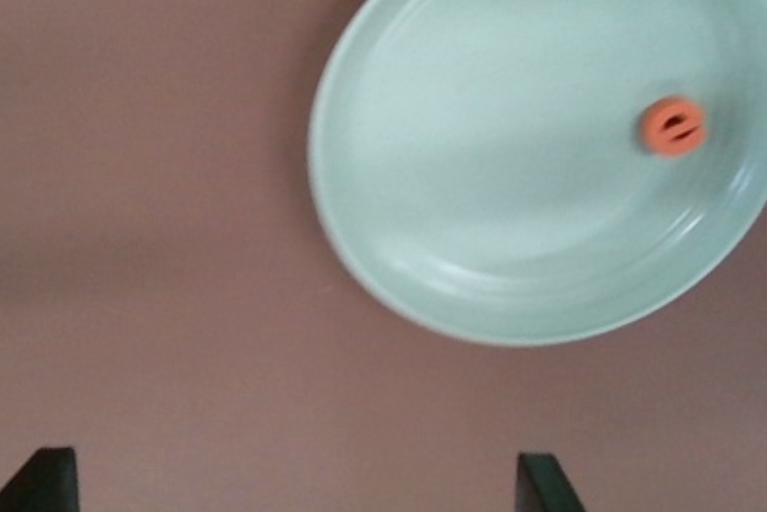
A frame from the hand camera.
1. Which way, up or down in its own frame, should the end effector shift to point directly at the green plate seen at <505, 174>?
Up
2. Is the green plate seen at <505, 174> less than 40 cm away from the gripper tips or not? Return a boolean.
True
